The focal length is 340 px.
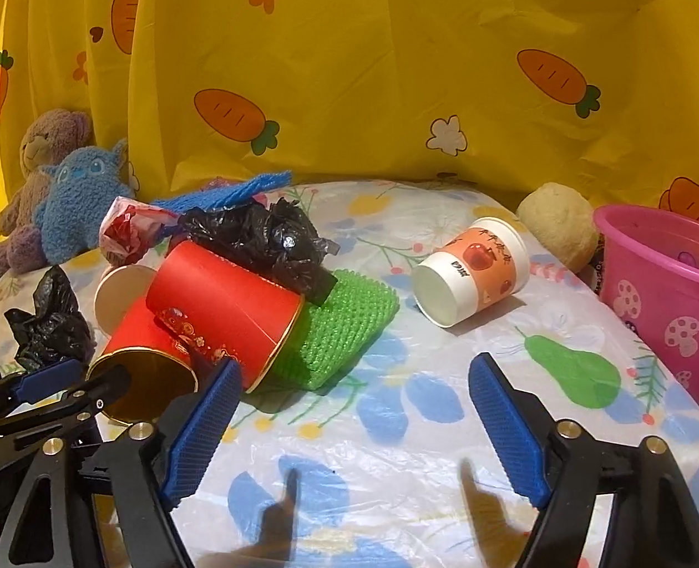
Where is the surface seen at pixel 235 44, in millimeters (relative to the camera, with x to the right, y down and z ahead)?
(-189, -391, 439)

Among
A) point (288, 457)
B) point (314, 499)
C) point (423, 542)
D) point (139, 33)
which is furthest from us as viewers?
point (139, 33)

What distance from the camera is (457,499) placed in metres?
0.14

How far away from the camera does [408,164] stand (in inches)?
19.56

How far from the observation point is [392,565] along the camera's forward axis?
0.11m

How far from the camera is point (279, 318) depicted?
0.19m

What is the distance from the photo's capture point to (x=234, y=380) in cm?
10.7

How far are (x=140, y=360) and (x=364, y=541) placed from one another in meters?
0.18

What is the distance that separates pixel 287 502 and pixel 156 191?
0.52m

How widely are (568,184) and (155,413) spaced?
2.238 ft

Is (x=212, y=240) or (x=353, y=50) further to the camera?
(x=353, y=50)

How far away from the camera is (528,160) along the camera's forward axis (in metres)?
0.50

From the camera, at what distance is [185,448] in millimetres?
70

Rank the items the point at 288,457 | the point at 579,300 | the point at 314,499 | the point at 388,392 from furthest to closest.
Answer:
the point at 579,300, the point at 388,392, the point at 288,457, the point at 314,499

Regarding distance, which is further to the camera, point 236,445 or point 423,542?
point 236,445

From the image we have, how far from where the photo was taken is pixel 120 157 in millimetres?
468

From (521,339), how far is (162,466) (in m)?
0.25

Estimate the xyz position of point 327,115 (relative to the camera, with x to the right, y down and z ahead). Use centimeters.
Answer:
(-3.3, -24.9, 46.3)

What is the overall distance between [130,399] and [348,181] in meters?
0.45

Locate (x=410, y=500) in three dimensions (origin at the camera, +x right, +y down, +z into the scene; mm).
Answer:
(30, 107, 143)

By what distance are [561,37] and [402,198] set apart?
40.8cm

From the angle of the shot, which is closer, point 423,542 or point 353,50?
point 423,542

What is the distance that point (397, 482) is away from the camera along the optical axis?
152 mm
